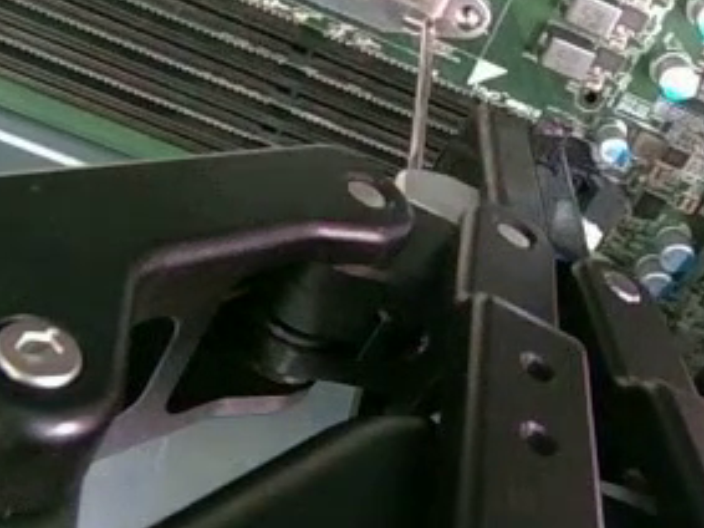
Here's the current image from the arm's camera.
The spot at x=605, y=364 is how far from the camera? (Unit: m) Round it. It's about 0.11 metres away.
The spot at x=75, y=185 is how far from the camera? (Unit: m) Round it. It's about 0.09 metres away.
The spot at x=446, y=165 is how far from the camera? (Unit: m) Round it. It's about 0.15 metres away.
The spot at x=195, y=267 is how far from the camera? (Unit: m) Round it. It's about 0.09 metres away.
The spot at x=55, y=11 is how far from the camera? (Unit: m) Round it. It's about 0.21 metres away.
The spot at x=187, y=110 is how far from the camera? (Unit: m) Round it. It's about 0.22 metres away.
